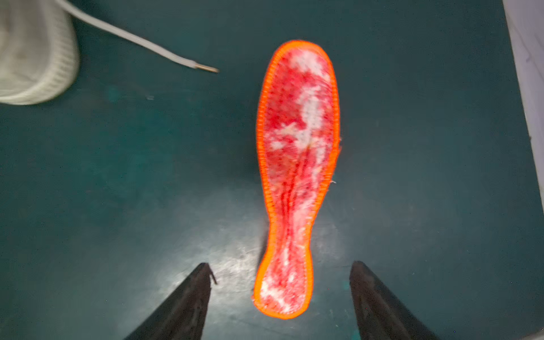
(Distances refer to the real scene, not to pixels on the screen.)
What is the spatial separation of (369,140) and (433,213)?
10.3cm

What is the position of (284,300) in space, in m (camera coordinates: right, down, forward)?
(0.012, 0.118, 0.182)

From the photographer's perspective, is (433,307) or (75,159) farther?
(433,307)

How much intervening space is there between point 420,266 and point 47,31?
0.39 metres

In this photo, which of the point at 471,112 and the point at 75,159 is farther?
the point at 471,112

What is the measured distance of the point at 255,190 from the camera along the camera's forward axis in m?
0.19

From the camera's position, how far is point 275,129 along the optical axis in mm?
172

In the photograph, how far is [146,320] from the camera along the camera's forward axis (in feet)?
0.20

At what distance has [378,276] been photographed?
7.92 inches

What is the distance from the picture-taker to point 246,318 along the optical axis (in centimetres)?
19.3

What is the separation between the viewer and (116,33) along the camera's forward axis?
16.8cm

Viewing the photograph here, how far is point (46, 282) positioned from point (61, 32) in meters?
0.21

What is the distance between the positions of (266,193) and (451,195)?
20.0cm

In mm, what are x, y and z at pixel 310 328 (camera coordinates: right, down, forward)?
(39, 156, 198)

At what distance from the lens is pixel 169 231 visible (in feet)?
0.60

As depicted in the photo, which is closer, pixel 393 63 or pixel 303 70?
pixel 303 70

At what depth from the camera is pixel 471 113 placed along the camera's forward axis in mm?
203
